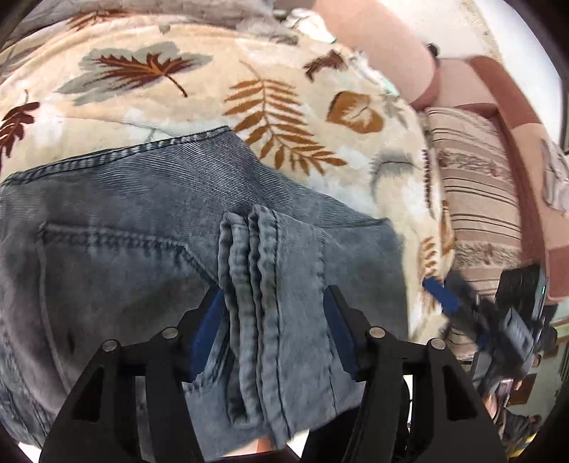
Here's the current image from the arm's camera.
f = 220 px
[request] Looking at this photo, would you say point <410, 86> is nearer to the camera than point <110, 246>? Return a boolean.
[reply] False
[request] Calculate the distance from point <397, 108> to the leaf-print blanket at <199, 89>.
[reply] Just about 19.6 inches.
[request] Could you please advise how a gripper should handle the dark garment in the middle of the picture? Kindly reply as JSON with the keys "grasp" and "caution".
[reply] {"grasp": "pinch a raised fold of the fabric between the fingers", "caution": "lift slowly and avoid catching the cloth underneath"}
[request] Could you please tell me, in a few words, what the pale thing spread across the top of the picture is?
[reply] A leaf-patterned cloth
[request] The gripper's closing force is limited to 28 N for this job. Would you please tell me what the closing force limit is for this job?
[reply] 28 N
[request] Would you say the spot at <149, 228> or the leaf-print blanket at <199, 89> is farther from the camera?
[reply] That's the leaf-print blanket.
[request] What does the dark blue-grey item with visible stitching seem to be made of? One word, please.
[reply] Denim
